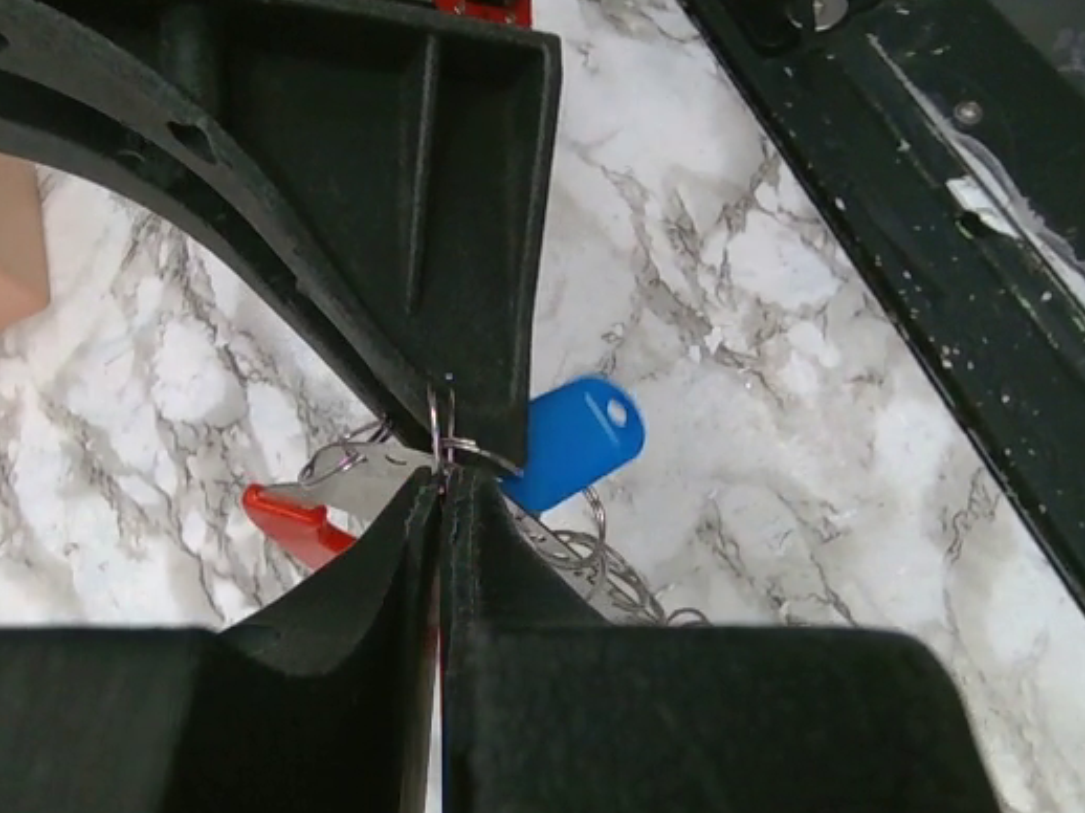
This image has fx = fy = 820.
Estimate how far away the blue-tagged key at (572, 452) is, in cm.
18.0
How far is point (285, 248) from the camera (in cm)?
13.9
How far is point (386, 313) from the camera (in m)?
0.145
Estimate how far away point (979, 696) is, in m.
0.302
